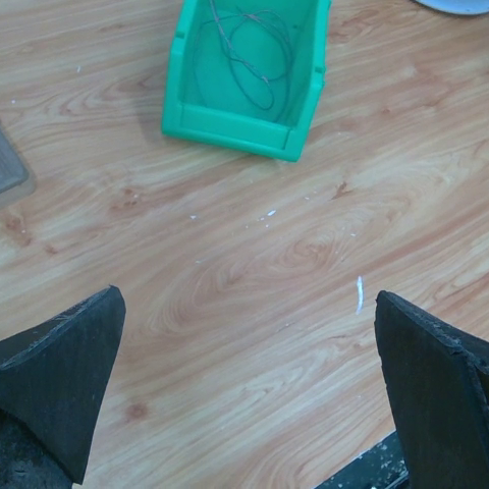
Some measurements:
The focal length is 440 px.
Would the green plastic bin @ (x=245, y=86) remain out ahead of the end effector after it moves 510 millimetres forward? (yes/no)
No
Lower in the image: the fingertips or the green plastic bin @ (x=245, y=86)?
The fingertips
